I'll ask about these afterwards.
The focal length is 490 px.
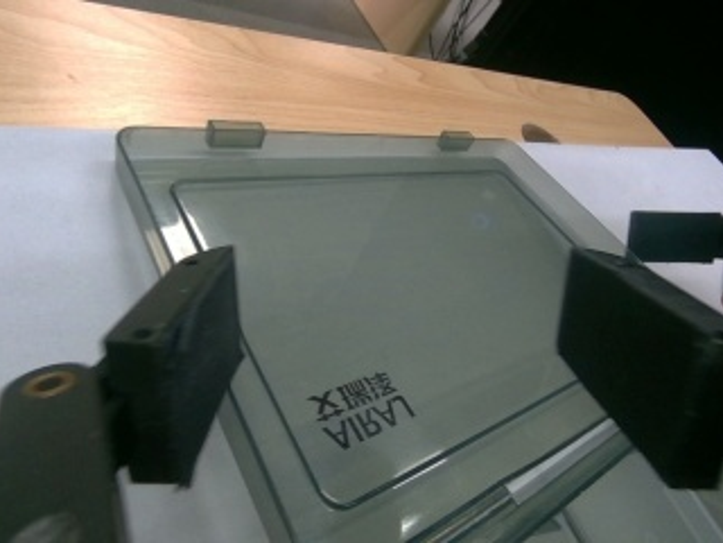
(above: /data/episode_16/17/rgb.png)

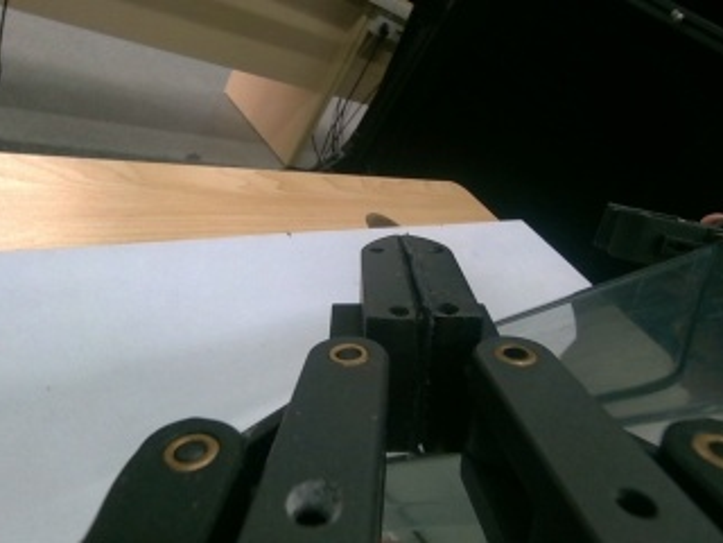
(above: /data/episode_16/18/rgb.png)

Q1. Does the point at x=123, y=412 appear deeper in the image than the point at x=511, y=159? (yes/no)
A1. no

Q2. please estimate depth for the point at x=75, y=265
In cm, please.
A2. ~22.2 cm

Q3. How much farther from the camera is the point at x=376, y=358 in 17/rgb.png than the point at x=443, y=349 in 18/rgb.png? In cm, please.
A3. 5.7 cm

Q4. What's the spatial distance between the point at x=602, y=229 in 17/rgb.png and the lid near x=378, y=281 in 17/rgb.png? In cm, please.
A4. ~15.3 cm

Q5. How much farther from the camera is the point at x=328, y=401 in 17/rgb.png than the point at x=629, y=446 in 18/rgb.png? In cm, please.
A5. 6.8 cm

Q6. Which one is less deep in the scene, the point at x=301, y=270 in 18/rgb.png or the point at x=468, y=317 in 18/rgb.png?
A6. the point at x=468, y=317 in 18/rgb.png

